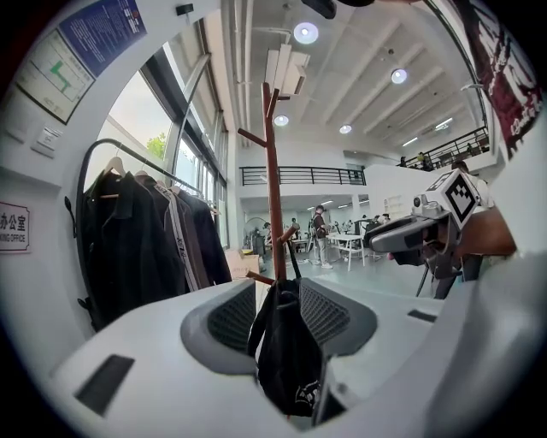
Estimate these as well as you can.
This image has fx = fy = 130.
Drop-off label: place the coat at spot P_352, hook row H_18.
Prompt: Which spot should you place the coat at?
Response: Spot P_352.

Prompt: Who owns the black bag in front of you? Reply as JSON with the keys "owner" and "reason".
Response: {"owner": null, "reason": "I can't tell who owns the bag from a photo."}

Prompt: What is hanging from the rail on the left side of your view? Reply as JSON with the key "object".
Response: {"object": "dark clothes"}

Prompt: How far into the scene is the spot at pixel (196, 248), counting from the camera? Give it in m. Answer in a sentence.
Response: The spot at pixel (196, 248) has a depth from the camera of 0.6 metres.

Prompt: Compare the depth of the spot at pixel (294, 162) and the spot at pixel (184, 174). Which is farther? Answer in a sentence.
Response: Of the pair the spot at pixel (294, 162) and the spot at pixel (184, 174), the one farther out is the spot at pixel (294, 162).

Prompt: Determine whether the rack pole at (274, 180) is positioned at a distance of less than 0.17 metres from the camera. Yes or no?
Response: No.

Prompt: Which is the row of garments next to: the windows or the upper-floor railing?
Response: Next to the windows.

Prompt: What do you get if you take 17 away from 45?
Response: Taking 17 away from 45 leaves 28.

